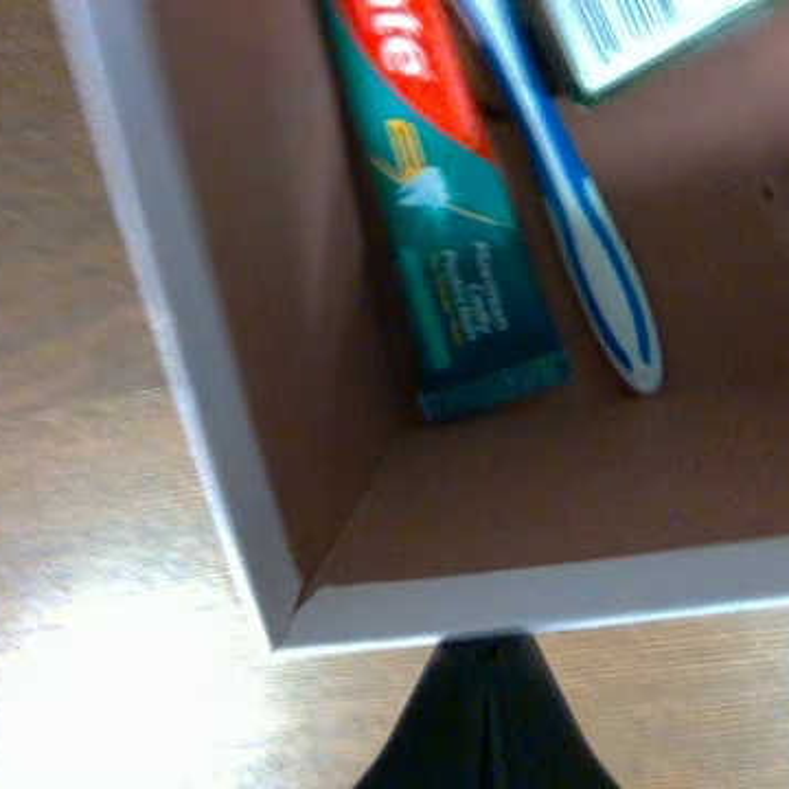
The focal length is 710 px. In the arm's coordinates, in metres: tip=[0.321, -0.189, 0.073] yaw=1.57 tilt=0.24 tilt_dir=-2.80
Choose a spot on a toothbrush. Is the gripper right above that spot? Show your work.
Toothbrush: pixel (592, 248)
Going straight down, the gripper lands at: (520, 460)
Offset right in the picture ~ 0.015 m
Offset up in the picture ~ 0.050 m
Picture right, in the arm's axes = (cos(yaw), sin(yaw)) = (cos(1.57), sin(1.57)) = (0.001, 1.000)
Picture up, in the arm's axes = (-sin(yaw), cos(yaw)) = (-1.000, 0.001)
Move = offset right * picture right + offset up * picture up = 0.015 * (0.001, 1.000) + 0.050 * (-1.000, 0.001) = (-0.050, 0.015) m
Target = tip + move = (0.321, -0.189) + (-0.050, 0.015) = (0.271, -0.174) m
Length of the move = sqrt((-0.050)**2 + 0.015**2) = 0.052 m
Lined up (within 0.02 m)? 0.052 >= 0.02, so no
